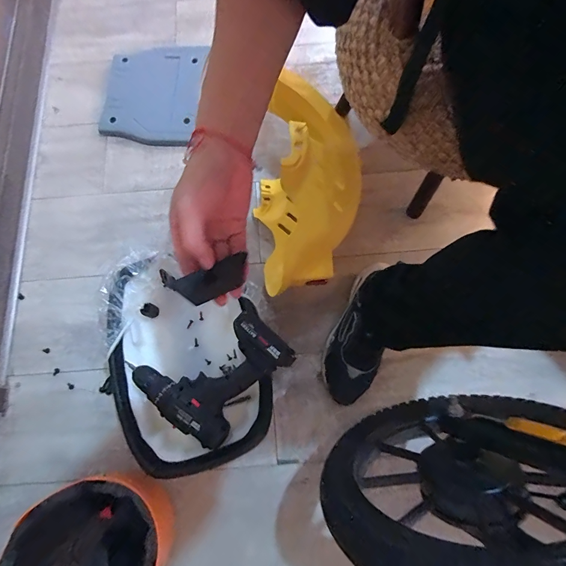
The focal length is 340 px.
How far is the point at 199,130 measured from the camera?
30.1 centimetres

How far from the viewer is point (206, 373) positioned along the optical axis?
23.67 inches

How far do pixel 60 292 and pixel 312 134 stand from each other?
24.21 inches

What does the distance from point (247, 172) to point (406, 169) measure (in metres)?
0.547

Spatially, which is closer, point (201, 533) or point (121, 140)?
point (201, 533)

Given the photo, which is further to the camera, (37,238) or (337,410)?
(37,238)

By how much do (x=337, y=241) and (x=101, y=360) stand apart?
20.79 inches

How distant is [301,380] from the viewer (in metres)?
0.667

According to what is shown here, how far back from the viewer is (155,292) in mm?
616

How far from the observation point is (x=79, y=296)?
0.729m

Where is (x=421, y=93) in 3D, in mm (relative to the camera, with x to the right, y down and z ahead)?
(189, -259, 465)

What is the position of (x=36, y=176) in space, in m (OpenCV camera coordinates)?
(-0.576, -0.248, 0.798)

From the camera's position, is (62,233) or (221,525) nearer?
(221,525)

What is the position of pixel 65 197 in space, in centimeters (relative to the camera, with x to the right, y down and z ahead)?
(-50.2, -19.8, 78.8)

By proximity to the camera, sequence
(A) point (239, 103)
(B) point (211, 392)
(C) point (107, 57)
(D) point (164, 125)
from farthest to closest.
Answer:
1. (C) point (107, 57)
2. (D) point (164, 125)
3. (B) point (211, 392)
4. (A) point (239, 103)

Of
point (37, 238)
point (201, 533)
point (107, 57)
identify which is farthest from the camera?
point (107, 57)

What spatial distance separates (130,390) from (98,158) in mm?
567

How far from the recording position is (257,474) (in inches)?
24.74

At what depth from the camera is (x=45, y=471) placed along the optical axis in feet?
2.060

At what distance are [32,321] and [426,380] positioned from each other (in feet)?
2.628

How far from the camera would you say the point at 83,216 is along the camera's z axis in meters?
0.783

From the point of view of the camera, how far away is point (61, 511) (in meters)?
0.511

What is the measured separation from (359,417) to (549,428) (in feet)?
1.086
